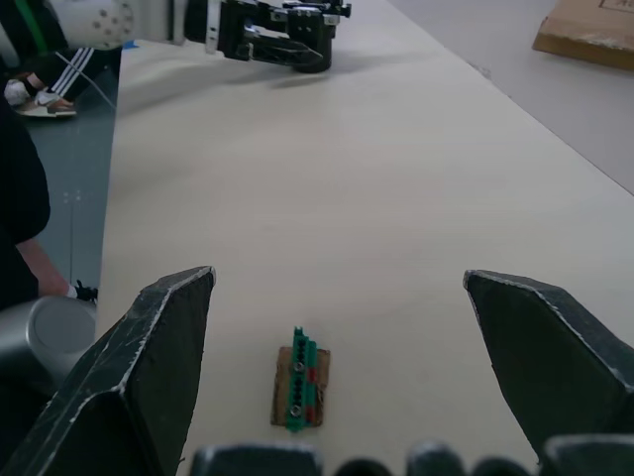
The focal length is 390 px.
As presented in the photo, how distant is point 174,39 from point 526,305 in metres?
0.401

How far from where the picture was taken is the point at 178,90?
0.400 meters

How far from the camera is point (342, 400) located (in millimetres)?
186

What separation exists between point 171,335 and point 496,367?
7.2 centimetres

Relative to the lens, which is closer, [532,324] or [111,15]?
[532,324]

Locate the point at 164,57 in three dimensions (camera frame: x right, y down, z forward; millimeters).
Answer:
(-185, -204, 456)

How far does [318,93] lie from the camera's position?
1.291 feet

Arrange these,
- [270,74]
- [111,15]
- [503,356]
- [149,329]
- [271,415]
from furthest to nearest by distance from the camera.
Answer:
[270,74] → [111,15] → [271,415] → [503,356] → [149,329]

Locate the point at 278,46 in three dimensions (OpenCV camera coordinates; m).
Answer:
(-0.044, -0.185, 0.391)

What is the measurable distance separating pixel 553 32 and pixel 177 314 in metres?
0.531

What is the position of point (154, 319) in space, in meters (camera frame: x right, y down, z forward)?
(-0.029, 0.015, 0.067)

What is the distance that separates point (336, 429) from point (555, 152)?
289 millimetres

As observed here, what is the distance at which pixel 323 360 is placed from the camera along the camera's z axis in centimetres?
19.6

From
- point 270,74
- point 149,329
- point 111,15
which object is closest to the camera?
point 149,329

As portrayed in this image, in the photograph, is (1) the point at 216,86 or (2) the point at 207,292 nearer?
(2) the point at 207,292

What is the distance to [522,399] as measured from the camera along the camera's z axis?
0.080m

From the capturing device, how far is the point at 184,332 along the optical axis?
0.080 metres

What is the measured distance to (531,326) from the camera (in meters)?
0.076

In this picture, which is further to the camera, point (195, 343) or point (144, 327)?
point (195, 343)

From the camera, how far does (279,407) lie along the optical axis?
0.589 feet

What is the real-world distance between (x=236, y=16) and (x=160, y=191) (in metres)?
0.196

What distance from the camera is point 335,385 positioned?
19.1 centimetres
